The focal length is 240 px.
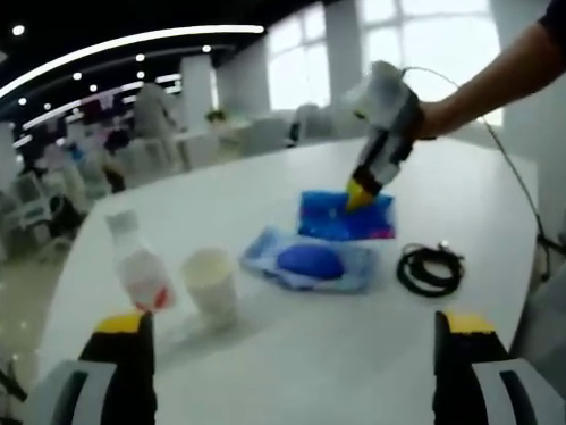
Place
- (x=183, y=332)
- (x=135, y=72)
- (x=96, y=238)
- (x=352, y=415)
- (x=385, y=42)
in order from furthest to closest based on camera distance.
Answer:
(x=135, y=72) → (x=385, y=42) → (x=96, y=238) → (x=183, y=332) → (x=352, y=415)

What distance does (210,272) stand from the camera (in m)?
0.26

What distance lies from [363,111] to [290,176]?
1.897 feet

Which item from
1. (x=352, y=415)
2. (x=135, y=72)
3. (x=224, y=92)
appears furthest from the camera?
(x=224, y=92)

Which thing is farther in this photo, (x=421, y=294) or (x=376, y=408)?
(x=421, y=294)

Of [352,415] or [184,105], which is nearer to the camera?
[352,415]

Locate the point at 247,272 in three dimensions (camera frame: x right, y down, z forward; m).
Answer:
(-0.057, 0.096, 0.379)

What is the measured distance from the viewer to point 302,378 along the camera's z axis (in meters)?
0.20

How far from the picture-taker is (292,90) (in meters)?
3.85

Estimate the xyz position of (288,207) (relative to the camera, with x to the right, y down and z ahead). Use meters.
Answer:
(0.014, -0.013, 0.600)

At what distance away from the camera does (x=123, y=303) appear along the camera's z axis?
0.31 metres

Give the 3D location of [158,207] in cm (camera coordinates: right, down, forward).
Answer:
(-38.5, -1.6, 67.3)

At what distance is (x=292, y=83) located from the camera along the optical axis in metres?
3.79

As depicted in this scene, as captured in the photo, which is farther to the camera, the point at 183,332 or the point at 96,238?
the point at 96,238

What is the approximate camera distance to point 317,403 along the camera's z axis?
176mm

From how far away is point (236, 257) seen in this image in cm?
42.0

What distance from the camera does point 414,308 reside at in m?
0.27

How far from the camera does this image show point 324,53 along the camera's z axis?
9.585 ft

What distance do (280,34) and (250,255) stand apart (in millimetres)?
4584

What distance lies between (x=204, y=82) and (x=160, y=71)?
3.926 feet

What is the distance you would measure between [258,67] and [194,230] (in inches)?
195.40

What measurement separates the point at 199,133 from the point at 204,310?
3.16 meters

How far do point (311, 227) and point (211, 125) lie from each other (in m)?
3.49
